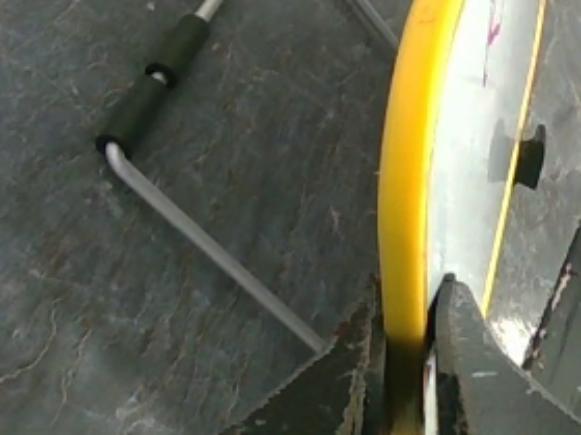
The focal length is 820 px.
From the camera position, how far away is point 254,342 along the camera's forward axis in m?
0.256

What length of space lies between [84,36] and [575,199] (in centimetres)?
33.0

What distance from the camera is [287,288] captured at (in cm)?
27.3

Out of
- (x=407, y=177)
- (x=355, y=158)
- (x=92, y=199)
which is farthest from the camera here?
(x=355, y=158)

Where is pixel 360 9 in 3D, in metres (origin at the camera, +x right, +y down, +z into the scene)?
(0.030, -0.089, 0.345)

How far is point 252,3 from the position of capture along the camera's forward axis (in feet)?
0.973

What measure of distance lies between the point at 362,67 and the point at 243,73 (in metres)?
0.071

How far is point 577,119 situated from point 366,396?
46.1cm

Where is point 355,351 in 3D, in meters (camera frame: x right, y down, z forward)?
(0.009, 0.017, 0.106)

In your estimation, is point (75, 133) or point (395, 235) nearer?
point (395, 235)

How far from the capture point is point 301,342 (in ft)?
0.888

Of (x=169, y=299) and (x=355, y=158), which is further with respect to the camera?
(x=355, y=158)

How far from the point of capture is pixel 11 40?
0.729 ft

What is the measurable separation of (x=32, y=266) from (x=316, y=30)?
157mm

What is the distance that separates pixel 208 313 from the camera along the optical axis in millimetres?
246

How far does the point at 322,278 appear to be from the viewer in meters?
0.286

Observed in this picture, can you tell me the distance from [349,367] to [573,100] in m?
0.460

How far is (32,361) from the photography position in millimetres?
204

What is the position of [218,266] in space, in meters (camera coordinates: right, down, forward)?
(-0.021, 0.015, 0.254)

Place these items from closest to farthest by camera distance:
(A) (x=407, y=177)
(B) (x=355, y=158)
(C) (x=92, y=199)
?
(A) (x=407, y=177) < (C) (x=92, y=199) < (B) (x=355, y=158)

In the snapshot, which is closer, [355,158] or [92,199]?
[92,199]

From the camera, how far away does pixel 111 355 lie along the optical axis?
0.220 meters

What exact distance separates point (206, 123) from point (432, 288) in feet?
0.518
